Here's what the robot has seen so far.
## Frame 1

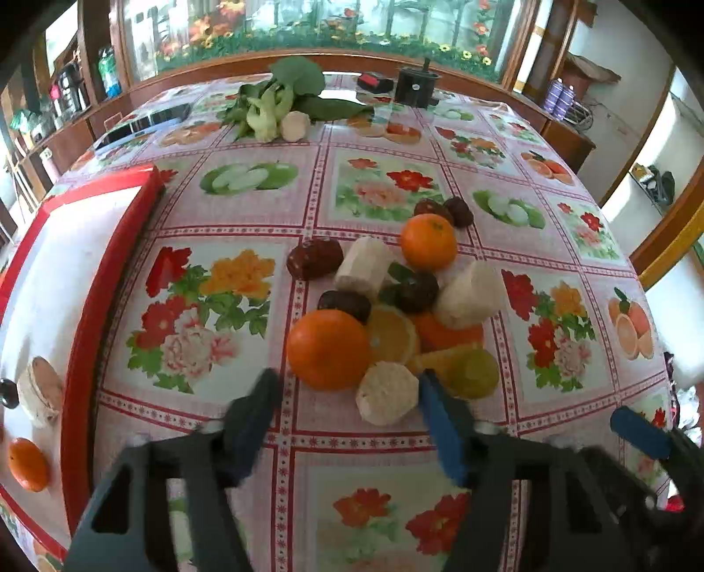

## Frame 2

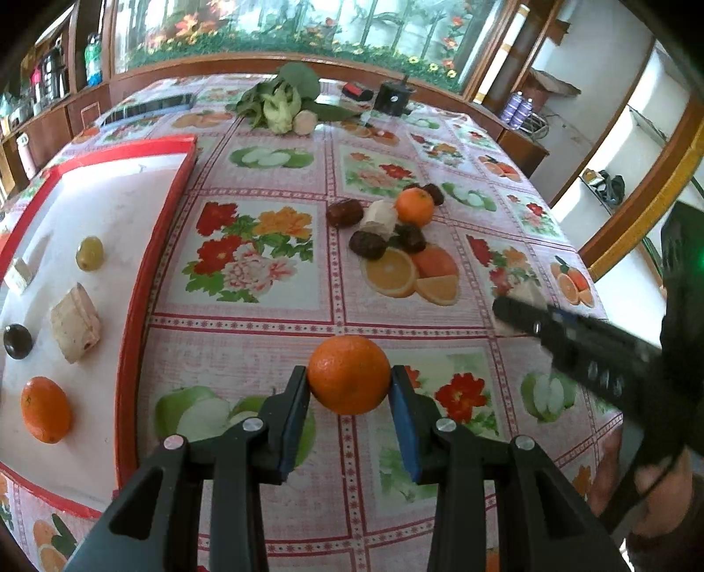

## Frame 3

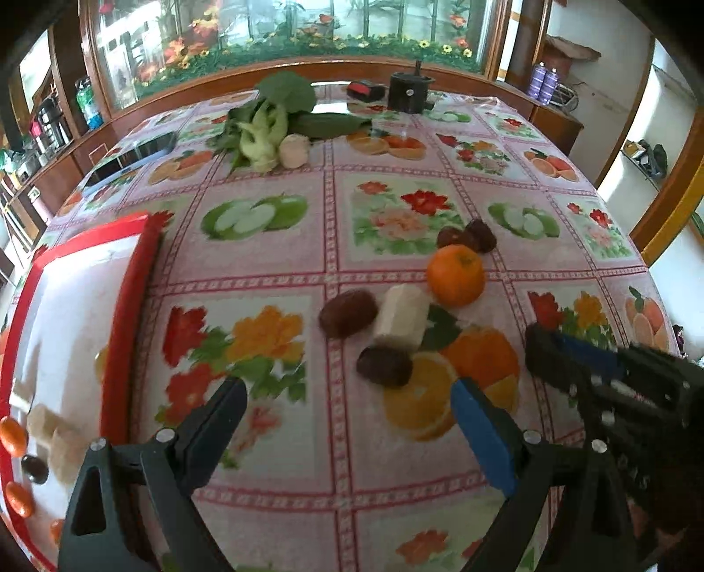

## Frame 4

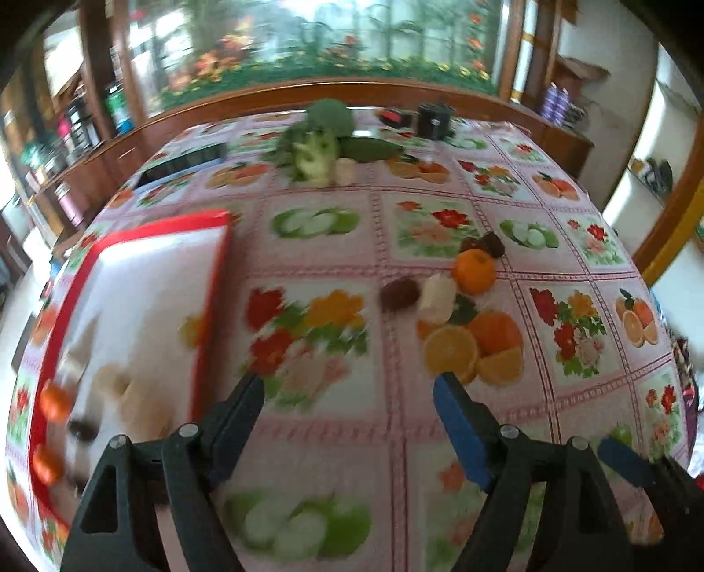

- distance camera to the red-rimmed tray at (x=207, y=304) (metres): 0.16
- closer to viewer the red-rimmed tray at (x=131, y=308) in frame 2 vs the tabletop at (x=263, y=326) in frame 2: red-rimmed tray
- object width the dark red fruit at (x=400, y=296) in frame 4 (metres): 0.03
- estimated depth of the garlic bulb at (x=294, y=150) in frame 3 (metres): 0.21
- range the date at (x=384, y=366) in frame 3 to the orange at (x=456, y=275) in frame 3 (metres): 0.06
